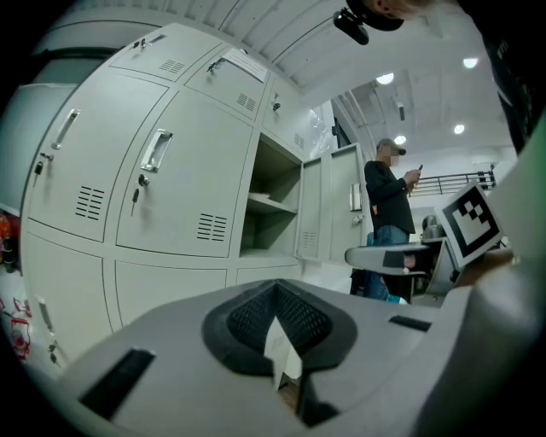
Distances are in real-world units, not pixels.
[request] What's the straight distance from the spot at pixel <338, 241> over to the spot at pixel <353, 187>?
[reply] About 0.185 metres
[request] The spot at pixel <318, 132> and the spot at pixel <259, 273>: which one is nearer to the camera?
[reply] The spot at pixel <259, 273>
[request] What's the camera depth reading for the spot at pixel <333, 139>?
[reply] About 1.008 metres
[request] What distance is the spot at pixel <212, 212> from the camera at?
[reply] About 0.297 metres
